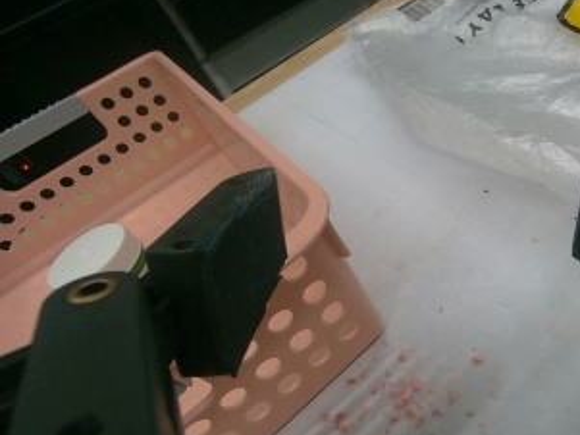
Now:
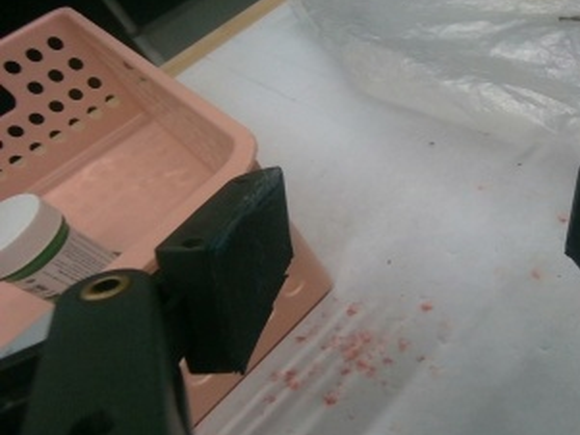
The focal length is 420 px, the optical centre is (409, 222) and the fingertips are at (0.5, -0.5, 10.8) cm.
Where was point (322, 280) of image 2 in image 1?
[374, 323]
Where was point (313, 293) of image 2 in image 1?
[365, 336]
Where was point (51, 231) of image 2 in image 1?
[132, 259]
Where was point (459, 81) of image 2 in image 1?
[520, 139]
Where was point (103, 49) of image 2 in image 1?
[183, 87]
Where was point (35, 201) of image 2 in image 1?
[121, 231]
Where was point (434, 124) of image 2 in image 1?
[489, 172]
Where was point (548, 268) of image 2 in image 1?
out of view
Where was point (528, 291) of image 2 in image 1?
out of view
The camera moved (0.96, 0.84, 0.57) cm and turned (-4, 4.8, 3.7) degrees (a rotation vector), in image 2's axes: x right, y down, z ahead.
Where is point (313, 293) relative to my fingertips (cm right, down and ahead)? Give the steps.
In image 1: (365, 336)
Lens distortion: small
Corrected for the turn = (365, 336) rotated by (4, -4.8, -3.7) degrees = (337, 310)
Parallax in x = 337 - 313 = 24 px
Pixels from centre = 337 - 409 = -72 px
Depth = (focal length * move right - pixels from centre * move ahead) / parallax = (420 * 0.96 - (-72) * 0.57) / 24 = (403.2 - (-41.04)) / 24 = 444.24 / 24 = 18.5 cm
Right of the camera = (x - centre x) * depth / focal length = (313 - 409) * 18.5 / 420 = -4.2 cm
Down from the camera = (y - centre y) * depth / focal length = (293 - 222) * 18.5 / 420 = 3.1 cm
From the fingertips = (right, down, depth) - fingertips = (-4.2, 3.1, 18.5) - (0.5, -0.5, 10.8) = (-4.7, 3.6, 7.7) cm
Would closing now pinch that exact spot? no
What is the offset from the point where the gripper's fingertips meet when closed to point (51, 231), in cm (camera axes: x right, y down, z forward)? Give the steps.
In image 1: (132, 259)
Lens distortion: small
Corrected for the turn = (132, 259) rotated by (4, -4.8, -3.7) degrees = (82, 251)
Parallax in x = 82 - 51 = 31 px
Pixels from centre = 82 - 409 = -327 px
Depth = (focal length * move right - pixels from centre * move ahead) / parallax = (420 * 0.96 - (-327) * 0.57) / 31 = (403.2 - (-186.39)) / 31 = 589.59 / 31 = 19.0 cm
Right of the camera ~ -16.4 cm
Down from the camera ~ 0.4 cm
From the fingertips = (right, down, depth) - fingertips = (-16.4, 0.4, 19.0) - (0.5, -0.5, 10.8) = (-16.9, 0.9, 8.2) cm
Would closing now pinch that exact spot? no
